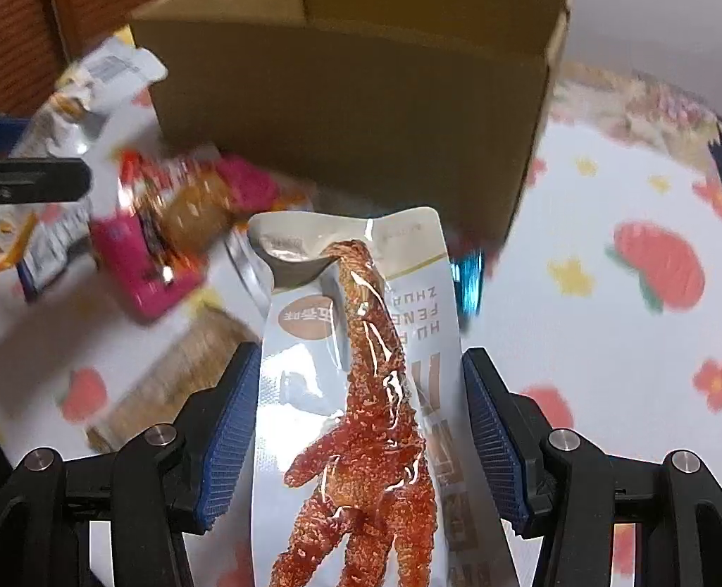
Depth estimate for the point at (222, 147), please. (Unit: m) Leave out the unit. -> 0.314
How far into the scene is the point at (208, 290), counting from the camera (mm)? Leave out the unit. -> 244
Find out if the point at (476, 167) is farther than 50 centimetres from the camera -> no
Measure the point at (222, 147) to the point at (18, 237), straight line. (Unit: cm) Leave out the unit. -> 19.4
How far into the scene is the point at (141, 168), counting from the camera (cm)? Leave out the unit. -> 29.3
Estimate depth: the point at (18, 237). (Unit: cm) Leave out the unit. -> 15.0
